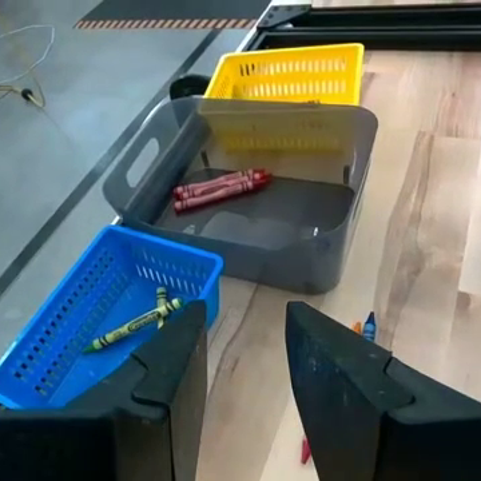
**Should someone behind the camera, looking the same way, grab the green crayon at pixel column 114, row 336 with their left or right hand to avoid reaching across their body?**
left

**If the robot shifts sideways to the camera's left, does it go toward or away from the green crayon?**
toward

